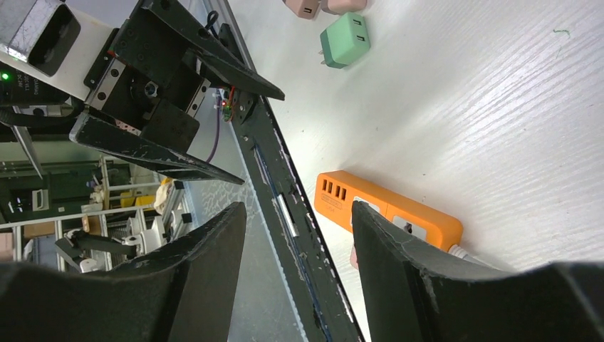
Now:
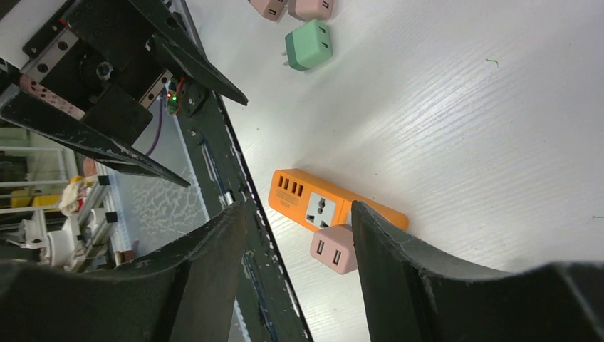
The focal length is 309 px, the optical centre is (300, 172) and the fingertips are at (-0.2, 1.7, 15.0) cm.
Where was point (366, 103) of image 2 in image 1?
[409, 97]
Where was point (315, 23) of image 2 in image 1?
[349, 16]
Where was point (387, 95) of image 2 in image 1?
[432, 86]
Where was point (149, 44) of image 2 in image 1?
[187, 58]
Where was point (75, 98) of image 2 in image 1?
[131, 118]
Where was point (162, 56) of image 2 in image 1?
[199, 67]
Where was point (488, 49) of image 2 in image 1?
[555, 17]
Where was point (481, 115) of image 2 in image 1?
[549, 100]
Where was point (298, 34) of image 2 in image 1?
[332, 30]
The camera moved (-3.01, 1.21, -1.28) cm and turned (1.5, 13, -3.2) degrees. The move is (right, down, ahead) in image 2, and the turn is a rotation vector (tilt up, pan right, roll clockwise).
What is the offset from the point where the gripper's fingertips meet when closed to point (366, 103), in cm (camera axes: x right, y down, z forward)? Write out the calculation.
Same point in image 1: (409, 97)
Lens distortion: small
Corrected for the turn = (409, 97) rotated by (-1.5, -13, 3.2) degrees = (338, 113)
Shift in x = 338 - 366 = -28 px
Pixels from centre = 338 - 300 = 38 px
Depth = (focal length * move right - pixels from centre * move ahead) / shift = (309 * (-3.01) - 38 * (-1.28)) / (-28) = (-930.09 - (-48.64)) / (-28) = -881.45 / (-28) = 31.5 cm
Right of the camera = (x - centre x) * depth / focal length = (366 - 300) * 31.5 / 309 = 6.7 cm
Down from the camera = (y - centre y) * depth / focal length = (103 - 172) * 31.5 / 309 = -7.0 cm
Offset = (right, down, depth) - fingertips = (6.7, -7.0, 31.5) - (-0.2, 1.7, 15.0) = (6.9, -8.7, 16.5) cm
Between the fingers? no
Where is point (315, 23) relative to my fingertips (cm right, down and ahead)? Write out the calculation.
Same point in image 1: (349, 16)
Lens distortion: small
Corrected for the turn = (349, 16) rotated by (-1.5, -13, 3.2) degrees = (286, 29)
Shift in x = 286 - 315 = -29 px
Pixels from centre = 286 - 300 = -14 px
Depth = (focal length * move right - pixels from centre * move ahead) / shift = (309 * (-3.01) - (-14) * (-1.28)) / (-29) = (-930.09 - 17.92) / (-29) = -948.01 / (-29) = 32.7 cm
Right of the camera = (x - centre x) * depth / focal length = (315 - 300) * 32.7 / 309 = 1.6 cm
Down from the camera = (y - centre y) * depth / focal length = (23 - 172) * 32.7 / 309 = -15.8 cm
Offset = (right, down, depth) - fingertips = (1.6, -15.8, 32.7) - (-0.2, 1.7, 15.0) = (1.8, -17.5, 17.7) cm
Between the fingers? no
